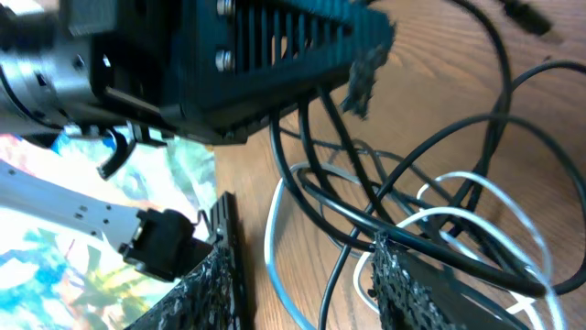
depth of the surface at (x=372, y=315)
0.08 m
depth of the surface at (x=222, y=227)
0.53 m
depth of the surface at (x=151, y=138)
0.13 m
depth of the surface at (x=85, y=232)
0.36 m
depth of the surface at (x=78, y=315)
1.14 m
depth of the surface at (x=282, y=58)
0.11 m
